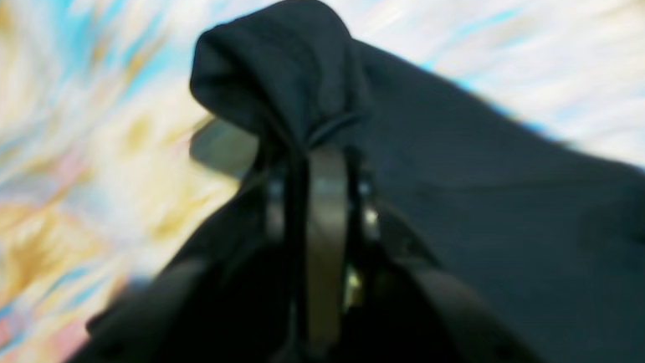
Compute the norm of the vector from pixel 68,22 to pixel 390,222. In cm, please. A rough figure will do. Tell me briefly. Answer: Close to 14 centimeters.
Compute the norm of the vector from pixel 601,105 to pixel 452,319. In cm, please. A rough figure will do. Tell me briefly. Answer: Close to 15 centimeters.
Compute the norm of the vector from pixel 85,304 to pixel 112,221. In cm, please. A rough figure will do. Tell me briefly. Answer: Close to 3 centimeters.
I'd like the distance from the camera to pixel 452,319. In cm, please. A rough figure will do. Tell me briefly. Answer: Pixel 452,319 sits about 7 centimeters away.
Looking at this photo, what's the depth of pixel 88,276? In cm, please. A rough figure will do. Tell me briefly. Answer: Pixel 88,276 sits about 14 centimeters away.
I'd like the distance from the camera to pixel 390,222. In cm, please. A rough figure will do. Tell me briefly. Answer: Roughly 10 centimeters from the viewpoint.
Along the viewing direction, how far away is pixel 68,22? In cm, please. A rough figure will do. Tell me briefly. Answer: That's 17 centimeters.
